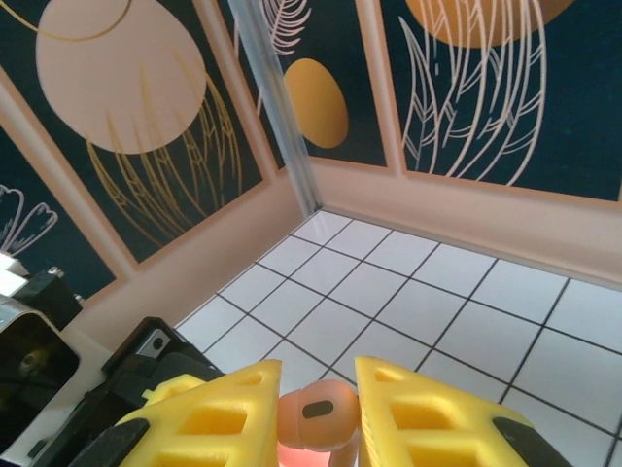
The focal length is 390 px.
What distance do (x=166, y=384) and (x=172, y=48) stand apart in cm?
64.4

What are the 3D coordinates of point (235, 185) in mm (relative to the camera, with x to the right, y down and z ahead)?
(-155, -108, 796)

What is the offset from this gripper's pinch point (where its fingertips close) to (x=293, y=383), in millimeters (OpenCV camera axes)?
(-25, 167, 435)

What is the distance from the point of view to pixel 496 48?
466mm

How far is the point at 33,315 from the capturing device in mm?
127

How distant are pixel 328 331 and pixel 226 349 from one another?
0.167m

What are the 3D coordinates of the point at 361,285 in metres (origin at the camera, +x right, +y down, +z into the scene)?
(0.085, 0.081, 0.646)

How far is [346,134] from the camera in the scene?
73.9cm

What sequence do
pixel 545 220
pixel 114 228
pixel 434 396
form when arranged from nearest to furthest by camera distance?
pixel 434 396 → pixel 545 220 → pixel 114 228

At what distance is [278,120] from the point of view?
81.0 cm

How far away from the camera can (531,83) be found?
461 millimetres

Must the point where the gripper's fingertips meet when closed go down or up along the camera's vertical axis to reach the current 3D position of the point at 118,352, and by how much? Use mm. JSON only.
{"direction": "down", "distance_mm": 20}

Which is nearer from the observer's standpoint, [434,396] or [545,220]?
[434,396]

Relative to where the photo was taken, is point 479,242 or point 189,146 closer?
point 479,242

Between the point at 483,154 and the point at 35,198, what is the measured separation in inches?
26.27

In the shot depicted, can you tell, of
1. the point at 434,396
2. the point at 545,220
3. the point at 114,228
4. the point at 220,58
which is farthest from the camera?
the point at 220,58

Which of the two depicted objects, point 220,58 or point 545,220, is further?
point 220,58

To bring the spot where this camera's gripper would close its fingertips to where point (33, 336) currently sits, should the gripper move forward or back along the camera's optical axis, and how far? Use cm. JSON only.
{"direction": "forward", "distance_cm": 3.5}

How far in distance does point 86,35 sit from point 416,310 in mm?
635

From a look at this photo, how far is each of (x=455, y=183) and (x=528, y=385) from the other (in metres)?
0.320

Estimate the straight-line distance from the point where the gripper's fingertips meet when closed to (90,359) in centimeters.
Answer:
12.5

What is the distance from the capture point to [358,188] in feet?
2.644

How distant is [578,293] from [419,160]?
0.304 metres

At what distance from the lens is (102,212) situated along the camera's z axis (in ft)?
2.082

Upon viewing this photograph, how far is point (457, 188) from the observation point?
24.65 inches

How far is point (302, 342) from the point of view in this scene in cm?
58.3

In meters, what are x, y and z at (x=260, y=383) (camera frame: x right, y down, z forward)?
(-0.010, 0.029, 0.077)
